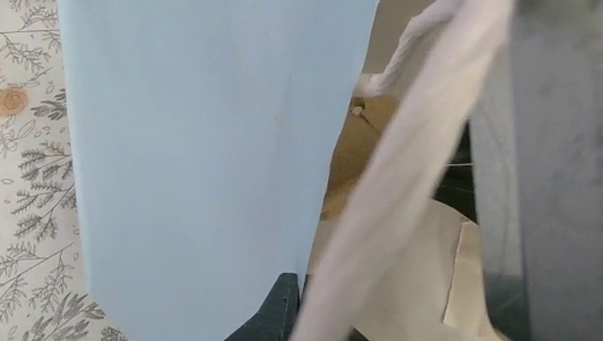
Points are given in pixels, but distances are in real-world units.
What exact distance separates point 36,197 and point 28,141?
51 mm

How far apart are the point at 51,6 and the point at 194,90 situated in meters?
0.310

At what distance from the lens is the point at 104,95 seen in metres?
0.264

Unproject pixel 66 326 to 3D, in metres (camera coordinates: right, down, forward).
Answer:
(-0.189, 0.125, 0.391)

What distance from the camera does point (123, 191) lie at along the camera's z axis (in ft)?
0.869

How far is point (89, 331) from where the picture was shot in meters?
0.390

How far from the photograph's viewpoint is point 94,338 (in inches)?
15.28

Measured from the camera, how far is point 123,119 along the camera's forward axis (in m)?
0.260

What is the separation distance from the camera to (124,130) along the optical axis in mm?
260

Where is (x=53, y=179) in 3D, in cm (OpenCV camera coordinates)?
(-21.0, 0.8, 42.4)

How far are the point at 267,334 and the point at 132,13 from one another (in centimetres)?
20.6

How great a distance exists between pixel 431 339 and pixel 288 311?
0.293 m

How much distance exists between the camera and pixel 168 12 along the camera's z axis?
0.244m

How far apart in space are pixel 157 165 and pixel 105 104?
0.044m

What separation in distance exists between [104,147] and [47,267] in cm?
19.5

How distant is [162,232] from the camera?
256mm

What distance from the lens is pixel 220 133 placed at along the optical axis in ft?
0.776

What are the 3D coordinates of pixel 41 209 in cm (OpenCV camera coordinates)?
(-21.9, 3.3, 41.7)
